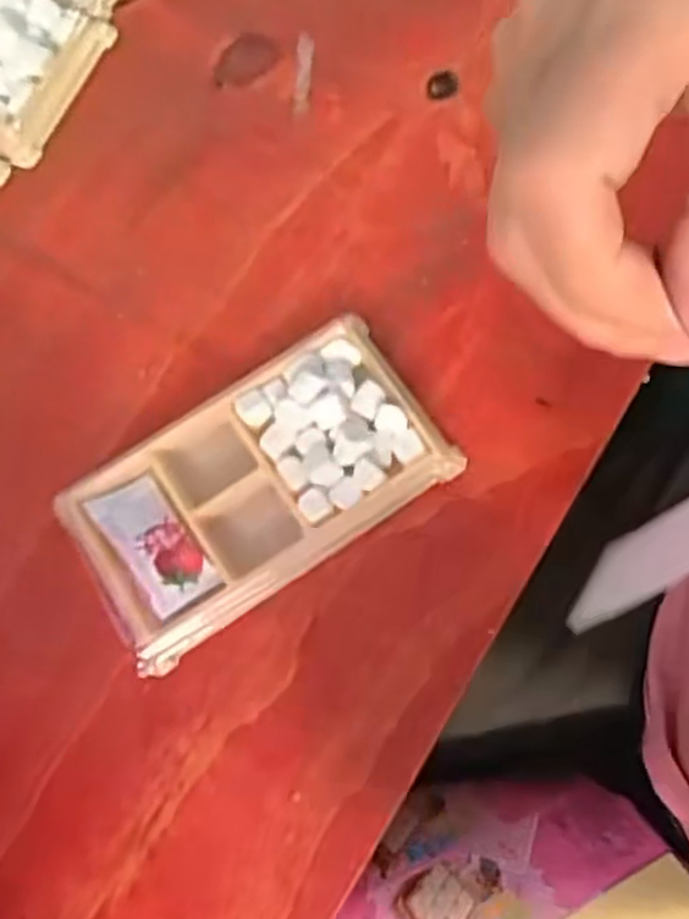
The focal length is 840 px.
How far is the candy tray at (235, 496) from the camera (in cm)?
32.1
